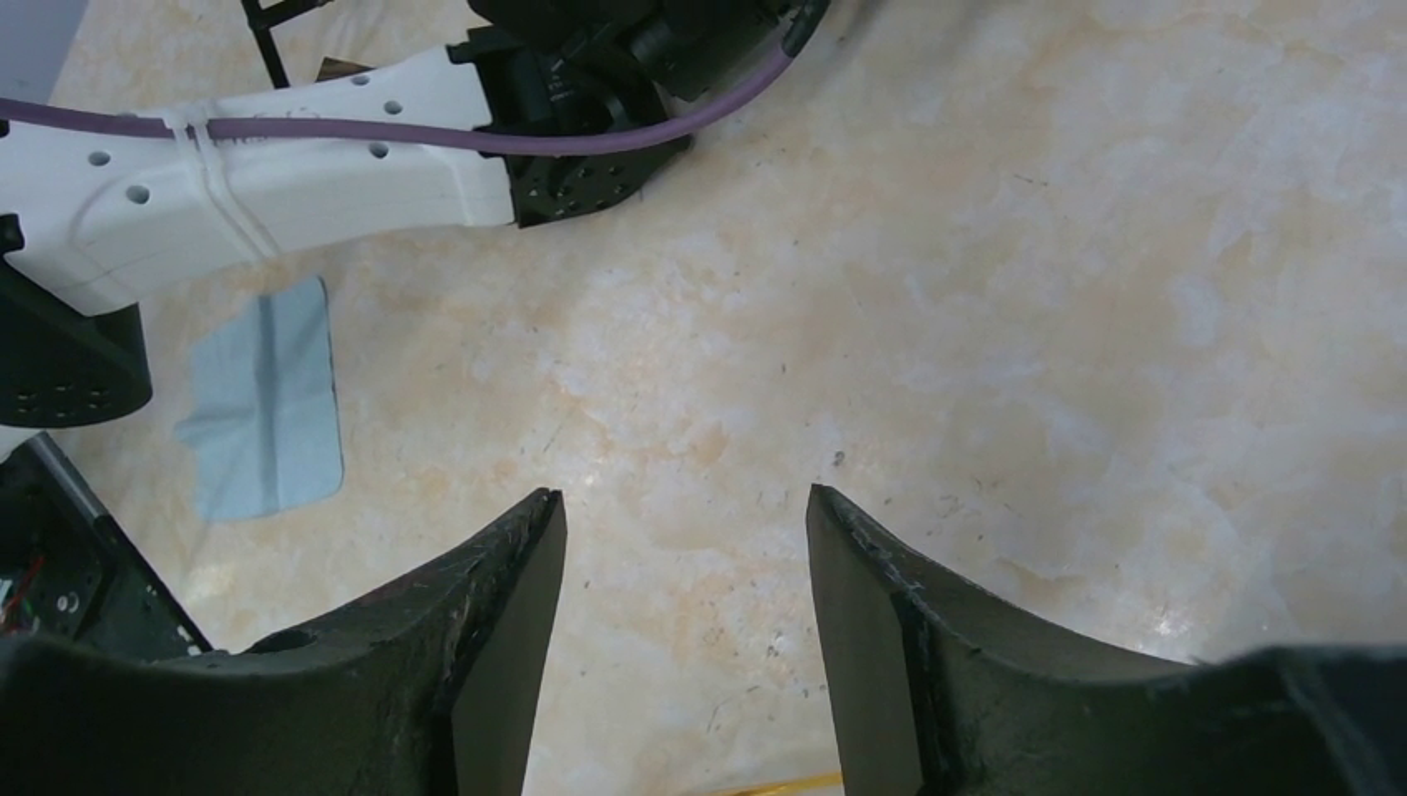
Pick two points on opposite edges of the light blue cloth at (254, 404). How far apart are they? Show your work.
True size ≈ 13.4 cm
Edges: (245, 309), (266, 515)
Size in the image = √((266 − 245)² + (515 − 309)²) = 207 px
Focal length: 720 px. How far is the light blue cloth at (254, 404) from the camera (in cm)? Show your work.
Depth = focal length × true size ÷ size in the image = 720 × 13.4 ÷ 207 = 46.6 cm
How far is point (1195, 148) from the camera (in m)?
0.25
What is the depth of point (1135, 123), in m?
0.26
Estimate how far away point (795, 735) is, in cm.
28.4
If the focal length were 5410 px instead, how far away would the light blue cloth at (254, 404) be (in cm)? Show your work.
Depth = focal length × true size ÷ size in the image = 5410 × 13.4 ÷ 207 = 350.2 cm
